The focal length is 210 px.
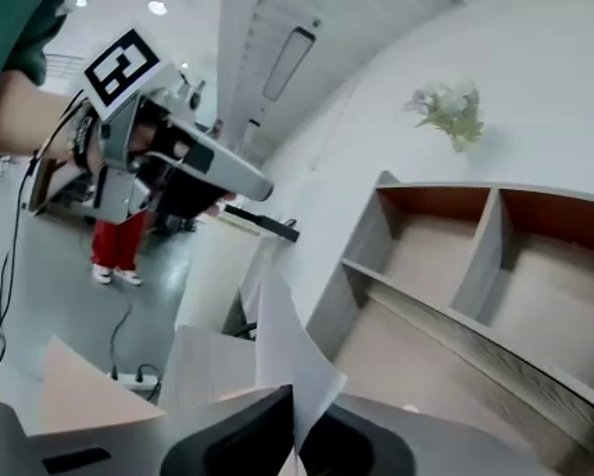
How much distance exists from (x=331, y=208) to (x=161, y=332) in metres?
1.134

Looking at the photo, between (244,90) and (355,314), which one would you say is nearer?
(355,314)

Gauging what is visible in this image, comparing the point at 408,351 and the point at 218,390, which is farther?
the point at 408,351

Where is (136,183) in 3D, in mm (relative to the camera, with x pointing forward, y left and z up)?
(157, 136, 52)

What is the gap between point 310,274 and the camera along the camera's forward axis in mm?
983

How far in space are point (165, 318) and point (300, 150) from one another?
2.128 meters

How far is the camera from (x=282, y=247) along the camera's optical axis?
1.488 meters

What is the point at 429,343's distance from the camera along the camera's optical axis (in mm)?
364

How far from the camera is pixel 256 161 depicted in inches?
224.66

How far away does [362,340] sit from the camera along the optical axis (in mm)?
525

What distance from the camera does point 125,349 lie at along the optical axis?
2.326ft

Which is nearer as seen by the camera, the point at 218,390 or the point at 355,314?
the point at 218,390

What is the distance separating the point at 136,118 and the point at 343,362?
671 mm

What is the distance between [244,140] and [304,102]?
75.24 inches

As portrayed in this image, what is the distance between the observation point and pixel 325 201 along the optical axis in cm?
118.0

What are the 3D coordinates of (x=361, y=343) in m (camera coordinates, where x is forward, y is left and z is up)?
(0.525, -0.185, -0.290)

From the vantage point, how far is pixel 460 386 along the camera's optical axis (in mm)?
264
